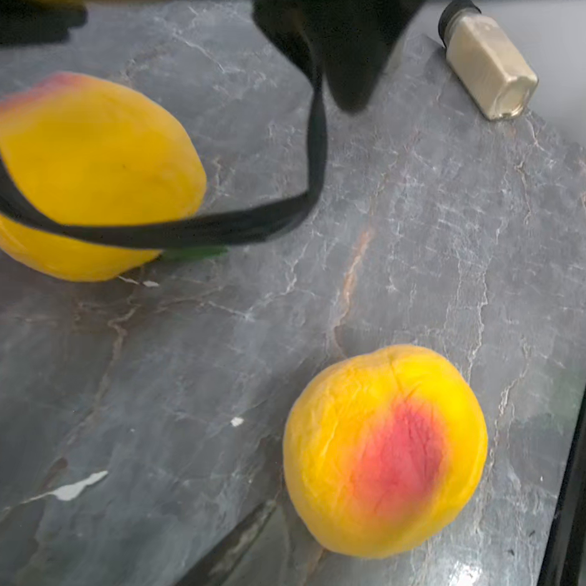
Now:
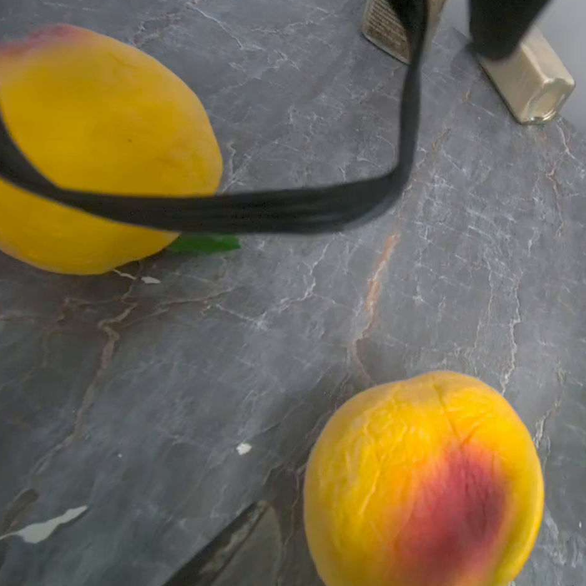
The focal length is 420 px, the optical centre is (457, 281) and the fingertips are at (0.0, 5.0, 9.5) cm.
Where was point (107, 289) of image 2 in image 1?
[114, 293]
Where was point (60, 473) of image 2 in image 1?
[84, 445]
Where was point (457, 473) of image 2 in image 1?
[401, 421]
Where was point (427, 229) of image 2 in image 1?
[399, 225]
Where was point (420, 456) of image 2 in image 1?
[370, 408]
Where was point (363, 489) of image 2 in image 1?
[324, 436]
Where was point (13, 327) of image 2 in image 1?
[38, 328]
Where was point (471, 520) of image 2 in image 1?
[414, 458]
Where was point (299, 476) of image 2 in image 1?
[282, 438]
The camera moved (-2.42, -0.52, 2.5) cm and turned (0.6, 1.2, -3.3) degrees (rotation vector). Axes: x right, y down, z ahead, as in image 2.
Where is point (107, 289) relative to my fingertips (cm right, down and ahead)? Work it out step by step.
Same point in image 1: (114, 293)
Lens distortion: small, but non-square pixels can throw off triangulation
Depth ~ 16.6 cm
Right of the camera = (x - centre x) * depth / focal length = (107 - 457) * 16.6 / 420 = -13.8 cm
Down from the camera = (y - centre y) * depth / focal length = (289 - 281) * 16.6 / 420 = 0.3 cm
From the fingertips = (right, down, depth) - fingertips = (-13.8, 0.3, 16.6) - (0.0, 5.0, 9.5) = (-13.8, -4.7, 7.1) cm
Between the fingers? no
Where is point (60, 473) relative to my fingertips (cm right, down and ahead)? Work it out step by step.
Same point in image 1: (84, 445)
Lens distortion: small
Corrected for the turn = (84, 445) rotated by (-0.6, -1.2, 3.3) degrees = (57, 431)
Shift in y = 431 - 473 = -42 px
Pixels from centre = 431 - 281 = 150 px
Depth = (focal length * move down - pixels from centre * move ahead) / shift = (420 * (-0.52) - 150 * 2.5) / (-42) = (-218.4 - 375) / (-42) = -593.4 / (-42) = 14.1 cm
Right of the camera ~ -13.4 cm
Down from the camera ~ 6.1 cm
From the fingertips = (right, down, depth) - fingertips = (-13.4, 6.1, 14.1) - (0.0, 5.0, 9.5) = (-13.4, 1.1, 4.6) cm
Between the fingers? no
